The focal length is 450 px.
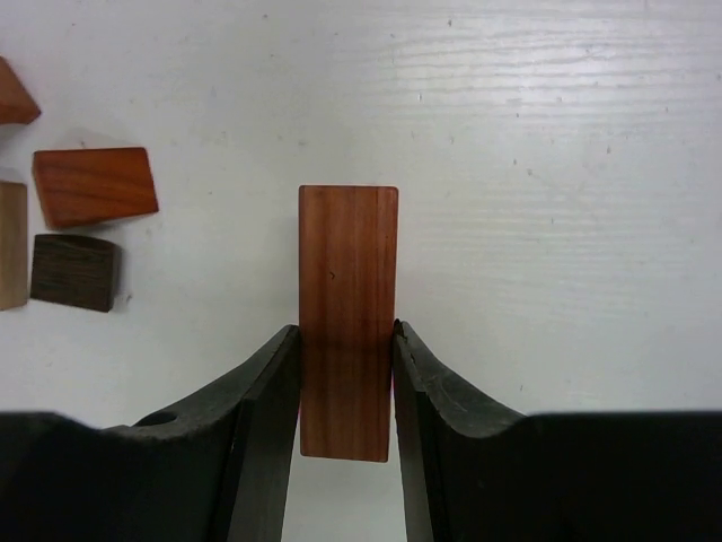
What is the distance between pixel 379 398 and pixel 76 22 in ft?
0.68

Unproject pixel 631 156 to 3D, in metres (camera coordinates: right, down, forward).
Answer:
(0.107, -0.047, 0.177)

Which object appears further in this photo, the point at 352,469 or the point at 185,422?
the point at 352,469

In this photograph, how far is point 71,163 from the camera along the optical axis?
183 millimetres

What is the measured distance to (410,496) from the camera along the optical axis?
0.09 meters

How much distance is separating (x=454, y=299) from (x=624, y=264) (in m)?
0.07

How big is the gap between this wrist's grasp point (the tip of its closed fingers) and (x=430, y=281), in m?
0.06

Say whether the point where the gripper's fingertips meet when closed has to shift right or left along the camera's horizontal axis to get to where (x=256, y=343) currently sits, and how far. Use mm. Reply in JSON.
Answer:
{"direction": "left", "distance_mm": 45}

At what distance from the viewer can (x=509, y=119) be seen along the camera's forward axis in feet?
0.59

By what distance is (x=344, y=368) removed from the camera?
0.463 feet

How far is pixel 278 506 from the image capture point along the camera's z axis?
0.10 m

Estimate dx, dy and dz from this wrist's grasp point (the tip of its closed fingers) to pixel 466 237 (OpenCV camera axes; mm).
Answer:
(49, -35, 41)

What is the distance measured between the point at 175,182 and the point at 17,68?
8.9 cm

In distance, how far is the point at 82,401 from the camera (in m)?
0.23

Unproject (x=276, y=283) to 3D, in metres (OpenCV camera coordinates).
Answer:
(-0.039, 0.004, 0.203)

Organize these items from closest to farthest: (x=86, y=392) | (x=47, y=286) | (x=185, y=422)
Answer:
1. (x=185, y=422)
2. (x=47, y=286)
3. (x=86, y=392)

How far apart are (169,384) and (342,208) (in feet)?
0.47

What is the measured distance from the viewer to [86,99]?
0.653 ft

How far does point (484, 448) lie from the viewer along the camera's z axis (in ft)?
0.14

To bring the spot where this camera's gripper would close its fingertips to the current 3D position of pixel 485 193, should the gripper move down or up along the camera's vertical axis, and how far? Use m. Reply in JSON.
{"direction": "up", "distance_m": 0.053}

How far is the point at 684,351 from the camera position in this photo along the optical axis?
187mm

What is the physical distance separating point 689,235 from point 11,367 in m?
0.32

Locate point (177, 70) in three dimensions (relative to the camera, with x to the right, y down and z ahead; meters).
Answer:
(-0.081, -0.089, 0.192)

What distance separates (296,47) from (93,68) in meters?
0.09

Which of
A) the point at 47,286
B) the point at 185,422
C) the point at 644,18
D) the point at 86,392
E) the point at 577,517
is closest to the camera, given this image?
the point at 577,517

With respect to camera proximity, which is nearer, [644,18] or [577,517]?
[577,517]

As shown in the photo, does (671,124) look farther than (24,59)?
No
